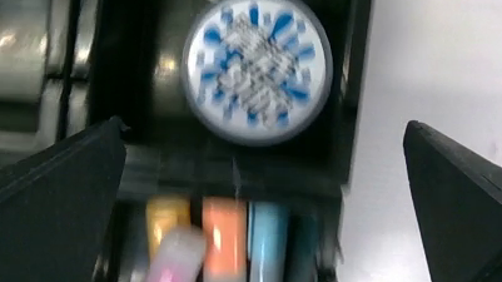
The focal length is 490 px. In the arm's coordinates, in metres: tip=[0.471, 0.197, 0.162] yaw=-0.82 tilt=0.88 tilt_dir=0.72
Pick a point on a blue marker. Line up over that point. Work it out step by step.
Blue marker: at (268, 218)
Going straight down, the gripper lands at: (262, 116)
Offset right in the picture: about 0.003 m
Offset up in the picture: about -0.060 m
Picture right, in the arm's axes = (cos(yaw), sin(yaw)) = (cos(-0.82), sin(-0.82)) = (0.682, -0.731)
Picture up, in the arm's axes = (-sin(yaw), cos(yaw)) = (0.731, 0.682)
Move = offset right * picture right + offset up * picture up = 0.003 * (0.682, -0.731) + (-0.060) * (0.731, 0.682) = (-0.042, -0.043) m
New position = tip + move = (0.471, 0.197) + (-0.042, -0.043) = (0.429, 0.154) m
Distance to move = sqrt((-0.042)^2 + (-0.043)^2) = 0.060 m
Lined up already (within 0.02 m)? 0.060 >= 0.02, so no
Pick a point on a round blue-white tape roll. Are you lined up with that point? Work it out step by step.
Round blue-white tape roll: at (258, 54)
Going straight down, the gripper lands at: (262, 116)
Offset right in the picture: about -0.002 m
Offset up in the picture: about 0.027 m
Picture right, in the arm's axes = (cos(yaw), sin(yaw)) = (cos(-0.82), sin(-0.82)) = (0.682, -0.731)
Picture up, in the arm's axes = (-sin(yaw), cos(yaw)) = (0.731, 0.682)
Move = offset right * picture right + offset up * picture up = -0.002 * (0.682, -0.731) + 0.027 * (0.731, 0.682) = (0.018, 0.020) m
New position = tip + move = (0.471, 0.197) + (0.018, 0.020) = (0.489, 0.217) m
Distance to move = sqrt(0.018^2 + 0.020^2) = 0.027 m
Lined up (within 0.02 m)? 0.027 >= 0.02, so no
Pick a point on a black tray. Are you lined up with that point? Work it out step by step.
Black tray: at (138, 5)
Going straight down, the gripper lands at: (262, 116)
Offset right in the picture: about -0.066 m
Offset up in the picture: about 0.053 m
Picture right, in the arm's axes = (cos(yaw), sin(yaw)) = (cos(-0.82), sin(-0.82)) = (0.682, -0.731)
Picture up, in the arm's axes = (-sin(yaw), cos(yaw)) = (0.731, 0.682)
Move = offset right * picture right + offset up * picture up = -0.066 * (0.682, -0.731) + 0.053 * (0.731, 0.682) = (-0.006, 0.084) m
New position = tip + move = (0.471, 0.197) + (-0.006, 0.084) = (0.465, 0.281) m
Distance to move = sqrt((-0.006)^2 + 0.084^2) = 0.084 m
Lined up (within 0.02 m)? 0.084 >= 0.02, so no
